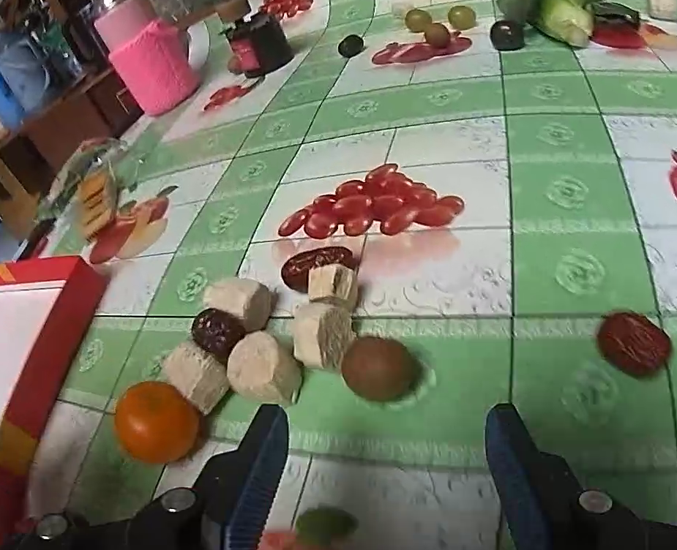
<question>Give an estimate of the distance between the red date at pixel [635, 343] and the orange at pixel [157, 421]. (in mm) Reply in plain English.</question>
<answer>171 millimetres</answer>
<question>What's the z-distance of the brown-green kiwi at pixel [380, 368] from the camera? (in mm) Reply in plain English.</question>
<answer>Somewhere near 145 millimetres.</answer>
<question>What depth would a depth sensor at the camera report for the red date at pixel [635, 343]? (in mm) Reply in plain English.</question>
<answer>Estimated at 120 millimetres.</answer>
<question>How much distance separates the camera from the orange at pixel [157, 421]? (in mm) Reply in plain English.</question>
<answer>Its depth is about 155 millimetres.</answer>
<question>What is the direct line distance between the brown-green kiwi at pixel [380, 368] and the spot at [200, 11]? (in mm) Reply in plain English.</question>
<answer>I'd say 1406 millimetres.</answer>
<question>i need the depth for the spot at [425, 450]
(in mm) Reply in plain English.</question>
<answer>Maybe 139 millimetres.</answer>
